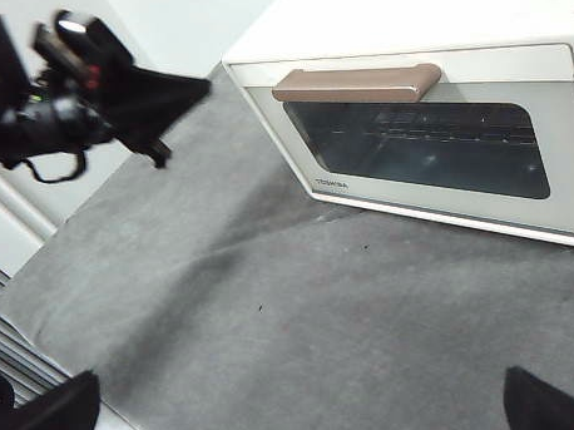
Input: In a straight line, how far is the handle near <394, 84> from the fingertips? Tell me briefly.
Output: 282 mm from the fingertips.
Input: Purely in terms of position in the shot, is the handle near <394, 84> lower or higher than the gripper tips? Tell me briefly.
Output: The handle near <394, 84> is higher in the shot.
